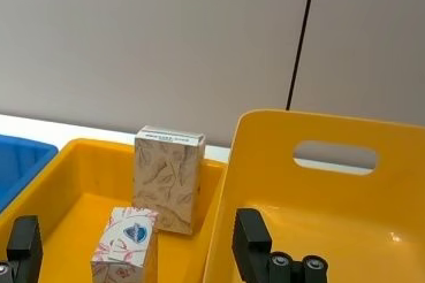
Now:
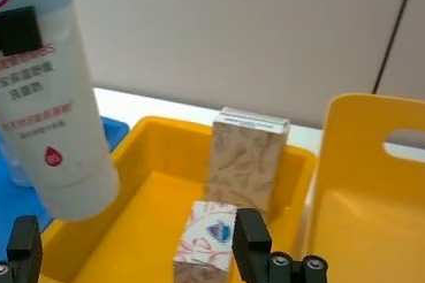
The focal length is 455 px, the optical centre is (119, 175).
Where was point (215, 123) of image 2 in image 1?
[137, 139]
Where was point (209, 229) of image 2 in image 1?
[125, 231]
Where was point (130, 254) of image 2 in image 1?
[61, 270]
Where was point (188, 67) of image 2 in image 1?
[117, 94]
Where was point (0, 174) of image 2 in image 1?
out of view
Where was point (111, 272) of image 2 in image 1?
out of view
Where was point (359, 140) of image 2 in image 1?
[271, 153]
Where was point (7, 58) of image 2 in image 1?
moved
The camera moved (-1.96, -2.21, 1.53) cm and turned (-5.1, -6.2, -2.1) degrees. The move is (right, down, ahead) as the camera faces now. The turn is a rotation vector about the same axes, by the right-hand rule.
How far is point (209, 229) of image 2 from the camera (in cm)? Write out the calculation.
In image 1: (125, 231)
Lens distortion: small
Without the rotation = (125, 231) rotated by (5.1, 6.2, 2.1) degrees = (173, 192)
Parallax in y = 192 - 229 = -37 px
Pixels from centre = 192 - 175 = 17 px
Depth = (focal length * move down - pixels from centre * move ahead) / parallax = (455 * (-2.21) - 17 * 1.53) / (-37) = (-1005.55 - 26.01) / (-37) = -1031.56 / (-37) = 27.9 cm
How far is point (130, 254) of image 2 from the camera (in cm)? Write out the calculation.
In image 1: (61, 270)
Lens distortion: small
Without the rotation = (61, 270) rotated by (5.1, 6.2, 2.1) degrees = (108, 227)
Parallax in y = 227 - 254 = -27 px
Pixels from centre = 227 - 175 = 52 px
Depth = (focal length * move down - pixels from centre * move ahead) / parallax = (455 * (-2.21) - 52 * 1.53) / (-27) = (-1005.55 - 79.56) / (-27) = -1085.11 / (-27) = 40.2 cm
